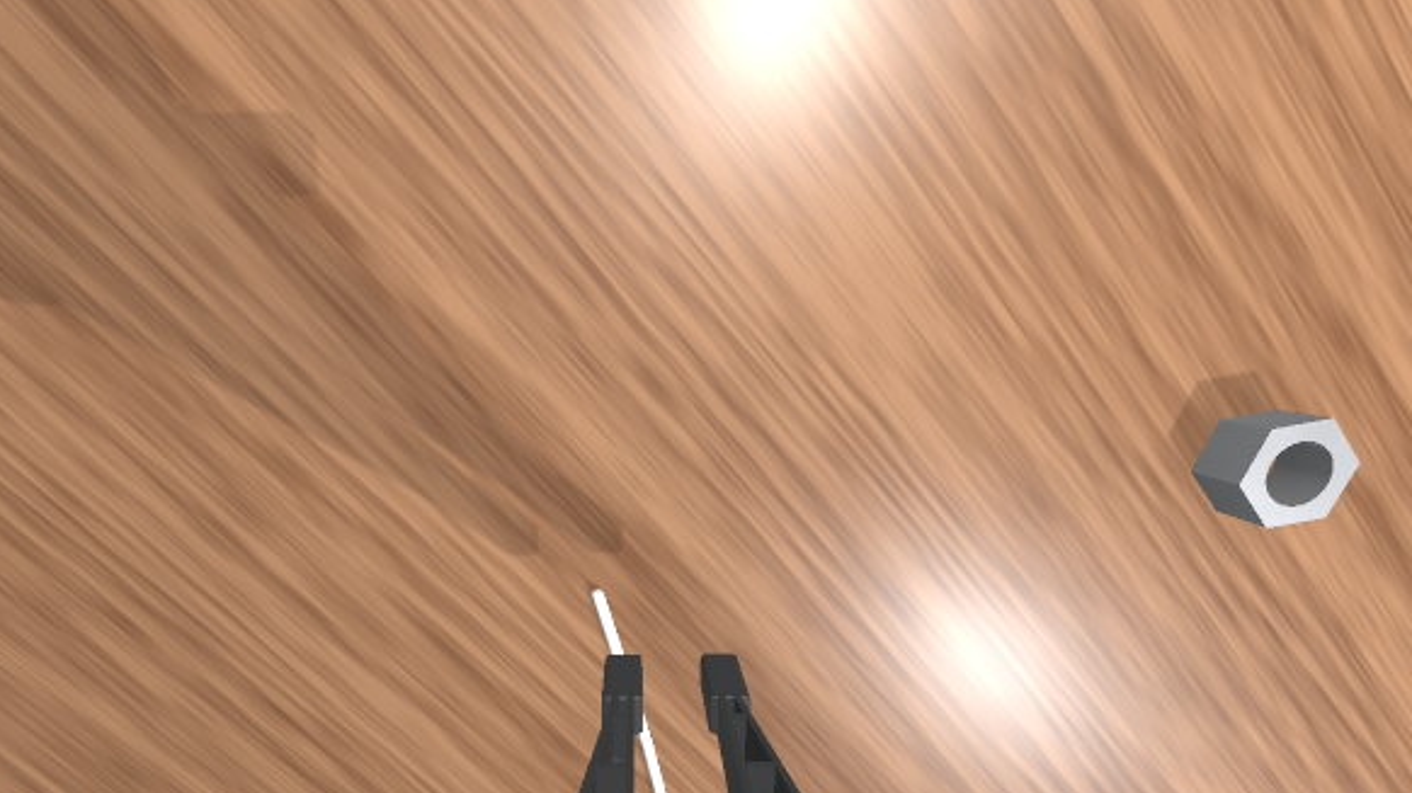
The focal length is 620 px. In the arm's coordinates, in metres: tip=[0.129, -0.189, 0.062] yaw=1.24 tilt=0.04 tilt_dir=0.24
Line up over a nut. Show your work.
Nut: at (1289, 478)
Spot straight below the gripper: (662, 608)
Offset right in the picture ≈ 0.204 m
Offset up in the picture ≈ 0.046 m
Picture right, in the arm's axes = (cos(yaw), sin(yaw)) = (cos(1.24), sin(1.24)) = (0.325, 0.946)
Picture up, in the arm's axes = (-sin(yaw), cos(yaw)) = (-0.946, 0.325)
Move = offset right × picture right + offset up × picture up = 0.204 × (0.325, 0.946) + 0.046 × (-0.946, 0.325) = (0.023, 0.208) m
New position = tip + move = (0.129, -0.189) + (0.023, 0.208) = (0.152, 0.019) m
Length of the move = √(0.023² + 0.208²) = 0.209 m
Lined up already (within 0.02 m)? 0.209 ≥ 0.02, so no
